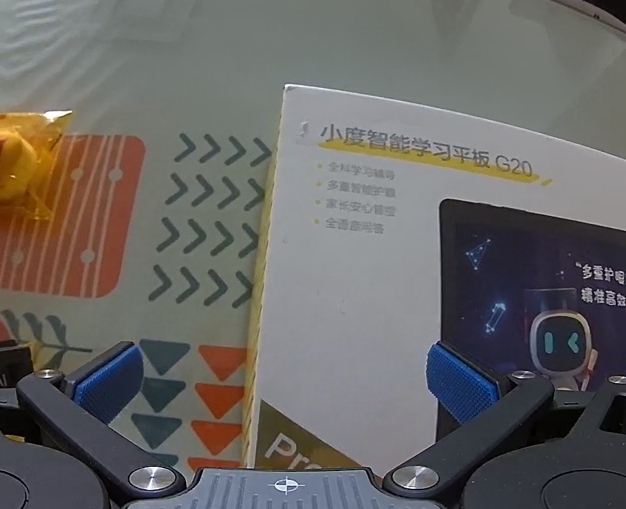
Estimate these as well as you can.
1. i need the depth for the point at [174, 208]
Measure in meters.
0.238 m
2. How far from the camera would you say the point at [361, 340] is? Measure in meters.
0.161 m
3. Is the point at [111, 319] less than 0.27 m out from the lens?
yes
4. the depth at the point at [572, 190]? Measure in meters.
0.199 m
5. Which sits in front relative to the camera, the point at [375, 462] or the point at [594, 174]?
the point at [375, 462]
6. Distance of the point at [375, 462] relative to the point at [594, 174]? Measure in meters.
0.186 m
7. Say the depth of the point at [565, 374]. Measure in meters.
0.170 m
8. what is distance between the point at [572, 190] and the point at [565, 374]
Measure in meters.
0.092 m
